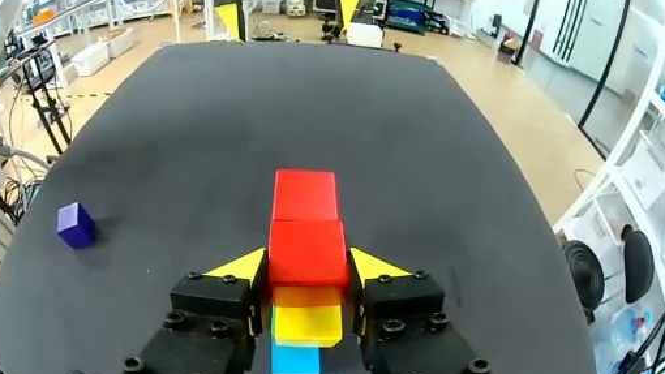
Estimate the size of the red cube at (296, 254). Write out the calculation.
Real span ≈ 2.8 cm
Endpoints: (269, 254), (346, 254)
Span in pixels = 346 − 269 = 77 px
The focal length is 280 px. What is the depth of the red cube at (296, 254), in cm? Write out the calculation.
Distance = focal length × real span / span in pixels = 280 × 2.8 / 77 = 10.2 cm
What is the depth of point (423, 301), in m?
0.066
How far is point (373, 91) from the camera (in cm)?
44.8
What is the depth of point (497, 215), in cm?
26.8
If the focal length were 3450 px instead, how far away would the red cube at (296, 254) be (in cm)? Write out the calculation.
Distance = focal length × real span / span in pixels = 3450 × 2.8 / 77 = 125.5 cm
